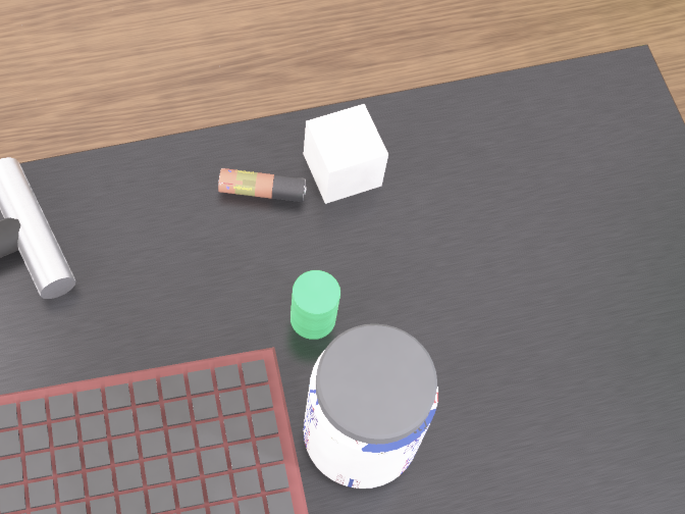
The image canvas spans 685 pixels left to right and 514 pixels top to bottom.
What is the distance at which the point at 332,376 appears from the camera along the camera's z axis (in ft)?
2.216

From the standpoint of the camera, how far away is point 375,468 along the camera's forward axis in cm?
71.1

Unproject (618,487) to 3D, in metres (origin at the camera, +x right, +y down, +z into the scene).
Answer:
(0.192, 0.161, 0.776)

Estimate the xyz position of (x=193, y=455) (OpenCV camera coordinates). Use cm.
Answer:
(-10.0, 13.3, 74.5)

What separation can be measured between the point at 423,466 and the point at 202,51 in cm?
137.3

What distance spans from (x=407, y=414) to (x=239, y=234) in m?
0.236

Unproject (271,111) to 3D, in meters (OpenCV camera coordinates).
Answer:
(-0.125, -0.256, 1.960)

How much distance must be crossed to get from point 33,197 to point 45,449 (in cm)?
19.0

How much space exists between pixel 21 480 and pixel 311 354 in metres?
0.216

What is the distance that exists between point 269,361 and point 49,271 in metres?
0.169

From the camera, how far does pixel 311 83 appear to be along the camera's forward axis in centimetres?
199.3

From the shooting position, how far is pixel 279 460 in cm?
75.0

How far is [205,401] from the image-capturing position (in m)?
0.763

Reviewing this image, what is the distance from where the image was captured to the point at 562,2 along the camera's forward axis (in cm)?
211.7

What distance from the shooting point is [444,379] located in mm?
801

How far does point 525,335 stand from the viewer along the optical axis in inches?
32.33

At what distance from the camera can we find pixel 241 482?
0.740m
